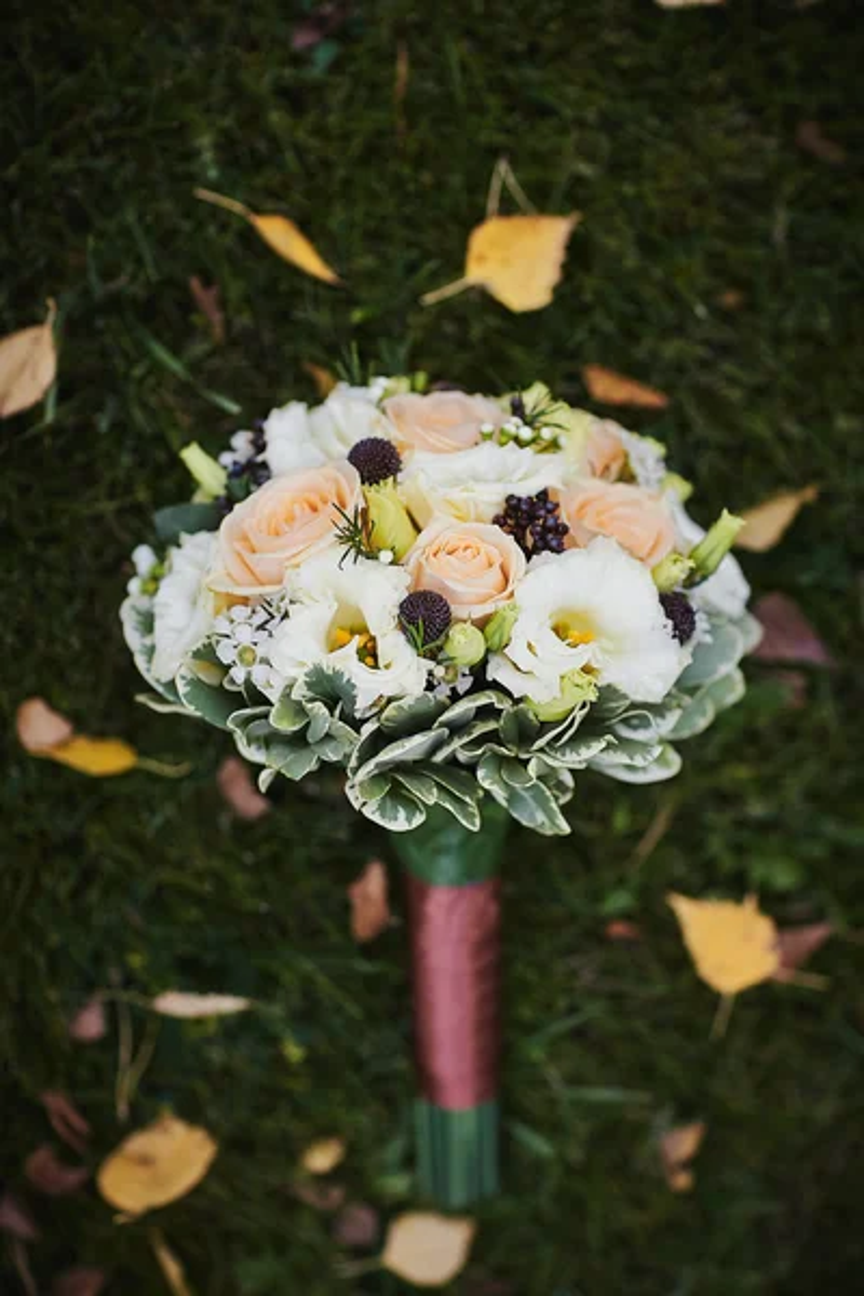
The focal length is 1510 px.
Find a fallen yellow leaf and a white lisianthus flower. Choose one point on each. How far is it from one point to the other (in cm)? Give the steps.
Fallen yellow leaf: at (515, 260), depth ≈ 70.6 cm
White lisianthus flower: at (588, 627), depth ≈ 55.5 cm
Gap across the image ≈ 17.5 cm
Depth gap = 70.6 − 55.5 = 15.1 cm
Total distance = √(gap across the image² + depth gap²) = √(17.5² + 15.1²) = 23.1 cm
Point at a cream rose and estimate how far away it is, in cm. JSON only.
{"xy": [281, 528], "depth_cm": 55.3}
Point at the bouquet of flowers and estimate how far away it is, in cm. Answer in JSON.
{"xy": [441, 653], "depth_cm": 54.4}
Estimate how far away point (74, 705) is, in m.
0.74
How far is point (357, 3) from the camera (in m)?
0.68
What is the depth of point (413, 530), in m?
0.56
